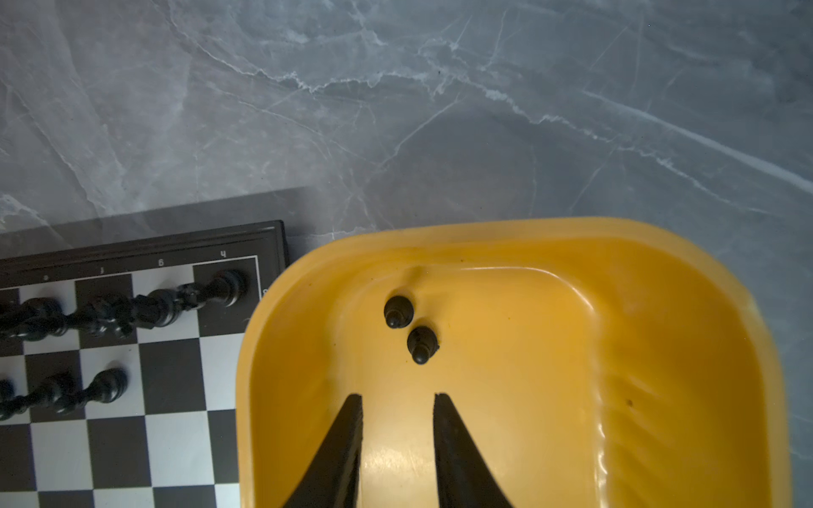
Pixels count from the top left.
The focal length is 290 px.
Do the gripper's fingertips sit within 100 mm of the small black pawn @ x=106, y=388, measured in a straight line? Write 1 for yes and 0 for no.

0

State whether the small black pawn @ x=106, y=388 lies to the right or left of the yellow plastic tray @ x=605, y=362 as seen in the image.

left

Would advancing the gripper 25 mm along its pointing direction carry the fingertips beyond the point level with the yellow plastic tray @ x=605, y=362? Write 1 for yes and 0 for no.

0

